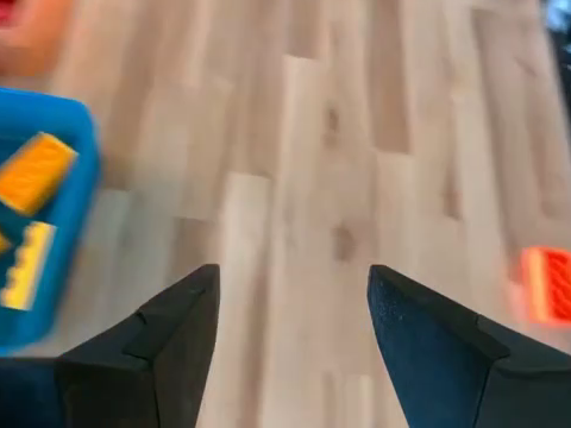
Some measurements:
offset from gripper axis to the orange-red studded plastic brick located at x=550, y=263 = 24.3 cm to the right; 9.9 cm down.
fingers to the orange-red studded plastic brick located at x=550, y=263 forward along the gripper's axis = 21.1 cm.
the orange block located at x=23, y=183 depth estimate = 30.7 cm.
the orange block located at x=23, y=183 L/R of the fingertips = Left.
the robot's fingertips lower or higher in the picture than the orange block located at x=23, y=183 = Lower.
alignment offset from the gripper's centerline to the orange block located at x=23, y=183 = 20.6 cm to the left; 2.4 cm down.
